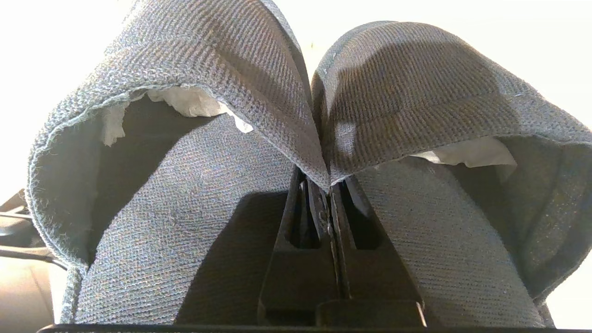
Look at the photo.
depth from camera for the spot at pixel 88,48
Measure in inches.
Looks like 17.6 inches.
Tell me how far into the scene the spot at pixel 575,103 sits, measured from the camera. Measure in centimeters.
It's roughly 43.4 centimeters from the lens.
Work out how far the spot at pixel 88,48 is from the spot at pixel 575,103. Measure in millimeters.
Around 733 millimeters, point to point.
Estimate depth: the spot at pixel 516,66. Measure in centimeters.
Close to 42.7 centimeters.
